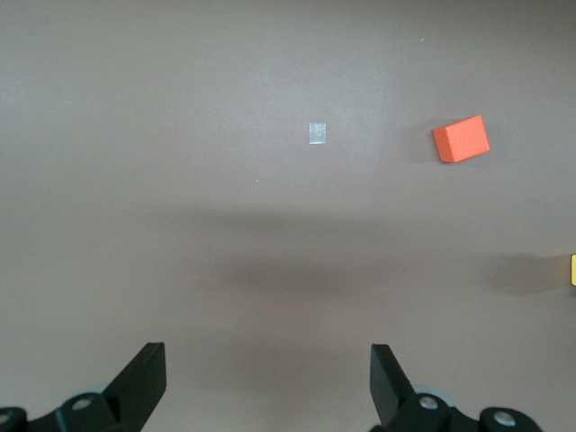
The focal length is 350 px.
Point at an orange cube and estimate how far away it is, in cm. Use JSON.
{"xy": [461, 139], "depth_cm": 46.2}
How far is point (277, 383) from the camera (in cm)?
58.8
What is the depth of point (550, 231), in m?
0.53
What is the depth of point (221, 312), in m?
0.56
